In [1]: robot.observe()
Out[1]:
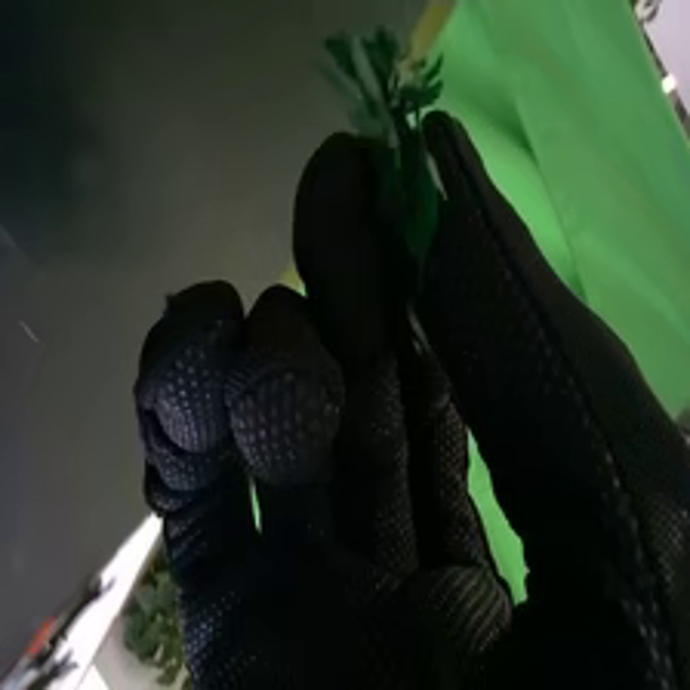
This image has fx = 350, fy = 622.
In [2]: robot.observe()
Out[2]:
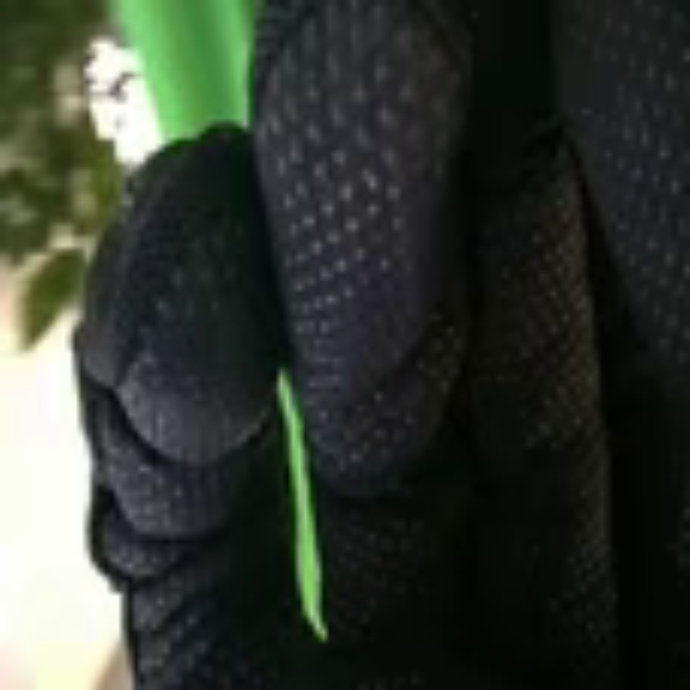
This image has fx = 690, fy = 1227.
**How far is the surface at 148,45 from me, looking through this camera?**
134.3 cm.

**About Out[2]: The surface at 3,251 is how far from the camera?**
286.5 cm.

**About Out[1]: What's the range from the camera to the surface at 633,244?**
114.4 cm.

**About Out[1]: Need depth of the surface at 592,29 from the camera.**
110.9 cm.

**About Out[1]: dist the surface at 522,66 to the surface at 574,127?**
20.5 cm.

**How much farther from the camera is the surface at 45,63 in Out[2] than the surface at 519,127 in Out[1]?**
151.9 cm.

